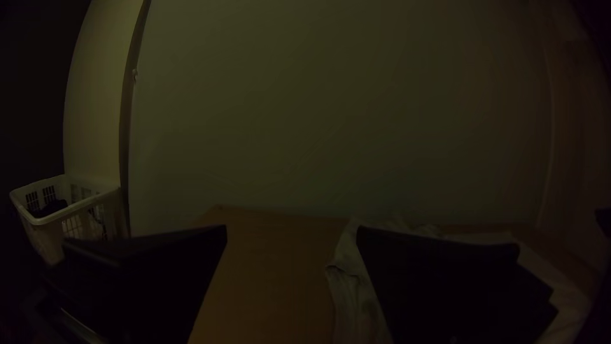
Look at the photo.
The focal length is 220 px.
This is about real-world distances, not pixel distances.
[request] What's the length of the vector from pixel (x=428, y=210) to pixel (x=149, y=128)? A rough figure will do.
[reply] 0.89 metres.
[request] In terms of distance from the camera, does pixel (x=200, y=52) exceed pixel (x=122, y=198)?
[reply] No.
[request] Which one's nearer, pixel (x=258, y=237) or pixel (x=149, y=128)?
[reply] Pixel (x=258, y=237).
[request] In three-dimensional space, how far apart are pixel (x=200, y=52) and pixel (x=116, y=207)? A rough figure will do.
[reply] 0.62 metres.
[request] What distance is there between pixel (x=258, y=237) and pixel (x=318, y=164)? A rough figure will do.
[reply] 0.25 metres.
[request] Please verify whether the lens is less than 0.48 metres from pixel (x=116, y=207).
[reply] No.
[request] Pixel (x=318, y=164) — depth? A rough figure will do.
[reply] 0.57 metres.
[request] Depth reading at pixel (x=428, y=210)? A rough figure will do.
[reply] 0.57 metres.
